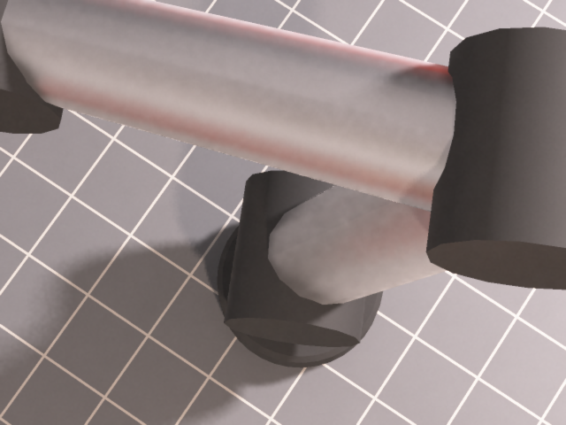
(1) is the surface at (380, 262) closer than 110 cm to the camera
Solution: yes
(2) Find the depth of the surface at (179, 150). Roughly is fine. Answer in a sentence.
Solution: From the lens, the surface at (179, 150) is about 106 cm away.
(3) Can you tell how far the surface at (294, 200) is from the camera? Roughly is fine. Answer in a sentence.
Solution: The surface at (294, 200) appears at a camera distance of 90 cm.
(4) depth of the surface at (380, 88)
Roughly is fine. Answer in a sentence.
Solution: From the lens, the surface at (380, 88) is about 66 cm away.
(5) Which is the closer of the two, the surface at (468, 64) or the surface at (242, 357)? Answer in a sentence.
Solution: Between the surface at (468, 64) and the surface at (242, 357), the one closer to the camera is the surface at (468, 64).
